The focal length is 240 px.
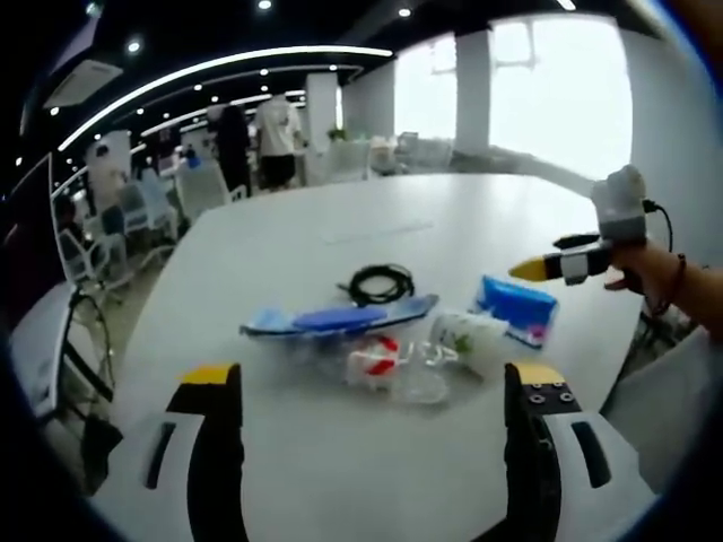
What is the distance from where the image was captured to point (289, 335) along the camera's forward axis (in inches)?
8.71

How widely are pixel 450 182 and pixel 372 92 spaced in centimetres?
466.7

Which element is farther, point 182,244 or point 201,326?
point 182,244

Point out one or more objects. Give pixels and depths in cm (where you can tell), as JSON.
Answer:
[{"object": "coiled black cable", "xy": [380, 282]}, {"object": "blue tissue pack", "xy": [517, 307], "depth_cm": 30.9}, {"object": "flat blue packet", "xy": [339, 320], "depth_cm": 25.4}, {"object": "white table", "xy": [452, 215], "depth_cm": 69.8}]

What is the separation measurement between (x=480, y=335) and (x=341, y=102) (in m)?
6.800

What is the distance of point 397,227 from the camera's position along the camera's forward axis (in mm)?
616

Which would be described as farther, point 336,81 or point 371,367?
point 336,81

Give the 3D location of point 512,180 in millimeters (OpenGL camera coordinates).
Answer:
(961, 576, -1352)

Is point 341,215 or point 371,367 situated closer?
point 371,367

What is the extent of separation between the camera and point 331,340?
0.243 metres

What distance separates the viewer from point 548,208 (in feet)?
2.790

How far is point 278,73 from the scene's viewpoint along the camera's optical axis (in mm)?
3740

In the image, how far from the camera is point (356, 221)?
25.55 inches

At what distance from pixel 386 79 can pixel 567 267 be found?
5117mm

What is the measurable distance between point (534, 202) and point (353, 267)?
959 millimetres

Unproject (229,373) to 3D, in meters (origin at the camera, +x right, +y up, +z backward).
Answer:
(-0.062, -0.048, -0.085)

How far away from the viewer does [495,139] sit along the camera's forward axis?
2.260m

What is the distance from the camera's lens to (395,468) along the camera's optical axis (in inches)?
6.36
